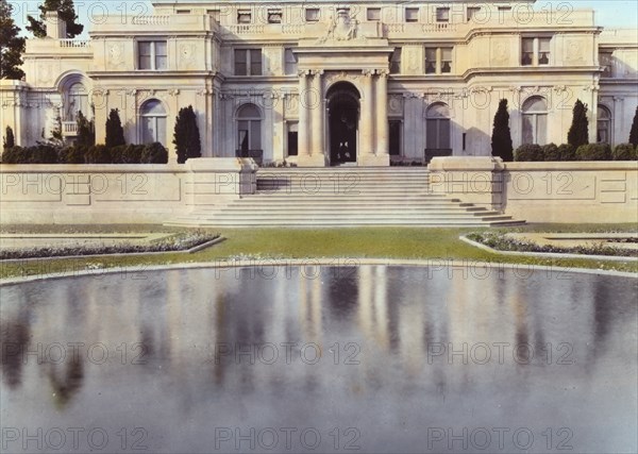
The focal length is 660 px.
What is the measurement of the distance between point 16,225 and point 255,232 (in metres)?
12.2

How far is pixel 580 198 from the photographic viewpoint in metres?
30.5

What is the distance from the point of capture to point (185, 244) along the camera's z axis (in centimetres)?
1989

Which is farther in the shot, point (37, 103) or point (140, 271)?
point (37, 103)

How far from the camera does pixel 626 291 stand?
13156mm

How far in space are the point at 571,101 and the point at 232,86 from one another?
77.8 ft

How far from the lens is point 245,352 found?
29.6 feet

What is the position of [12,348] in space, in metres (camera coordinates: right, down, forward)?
(-4.32, 1.71, 9.35)

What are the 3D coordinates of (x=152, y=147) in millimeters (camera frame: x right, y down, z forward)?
(-8372, -4012, 33438)

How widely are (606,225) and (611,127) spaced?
2499cm

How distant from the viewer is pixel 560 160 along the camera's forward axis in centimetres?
3272

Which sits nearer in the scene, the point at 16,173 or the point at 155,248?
the point at 155,248

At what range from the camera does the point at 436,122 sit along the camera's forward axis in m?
48.3

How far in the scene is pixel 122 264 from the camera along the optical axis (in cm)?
1678

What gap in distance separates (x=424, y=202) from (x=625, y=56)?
31233 mm

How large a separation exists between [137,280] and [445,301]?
6744 millimetres

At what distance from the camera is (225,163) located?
30281 millimetres

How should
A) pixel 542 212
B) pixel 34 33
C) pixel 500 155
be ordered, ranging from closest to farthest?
1. pixel 542 212
2. pixel 500 155
3. pixel 34 33

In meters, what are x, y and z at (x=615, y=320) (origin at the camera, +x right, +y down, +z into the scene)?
(4.79, 1.51, 10.74)

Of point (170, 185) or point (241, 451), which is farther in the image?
point (170, 185)

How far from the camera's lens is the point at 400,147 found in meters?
48.2

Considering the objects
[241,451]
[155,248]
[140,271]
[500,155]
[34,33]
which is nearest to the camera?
[241,451]

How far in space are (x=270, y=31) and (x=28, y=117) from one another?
20.9 metres
